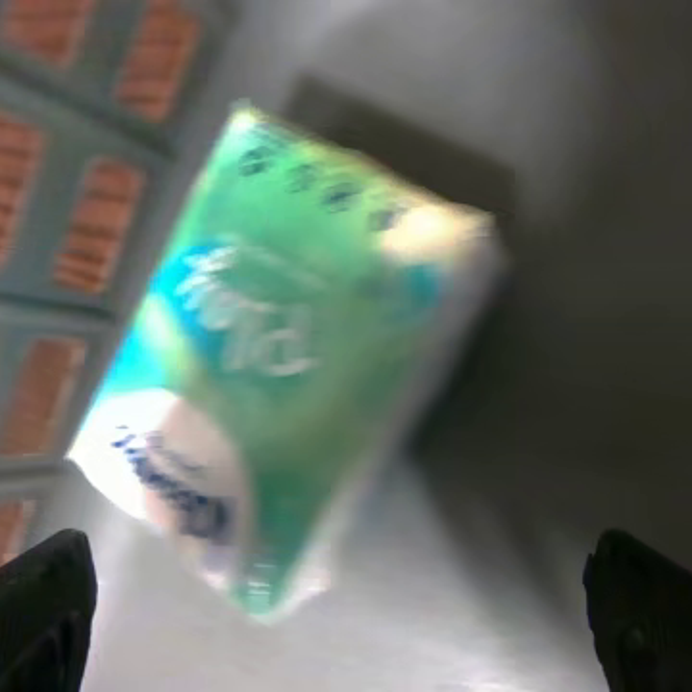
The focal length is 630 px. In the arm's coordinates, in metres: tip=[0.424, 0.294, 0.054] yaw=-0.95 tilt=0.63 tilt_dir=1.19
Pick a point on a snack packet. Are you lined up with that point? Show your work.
Snack packet: at (323, 279)
Spot straight below the gripper: (379, 532)
Gap right in the picture ≈ 0.000 m
Gap up in the picture ≈ 0.044 m
Picture right, in the arm's axes = (cos(yaw), sin(yaw)) = (cos(-0.95), sin(-0.95)) = (0.582, -0.813)
Picture up, in the arm's axes = (-sin(yaw), cos(yaw)) = (0.813, 0.582)
Move = gap right · picture right + gap up · picture up = 0.000 · (0.582, -0.813) + 0.044 · (0.813, 0.582) = (0.036, 0.026) m
Goal = tip + move = (0.424, 0.294) + (0.036, 0.026) = (0.460, 0.320) m
Length of the move = √(0.036² + 0.026²) = 0.044 m
Lined up (within 0.02 m)? 0.044 ≥ 0.02, so no
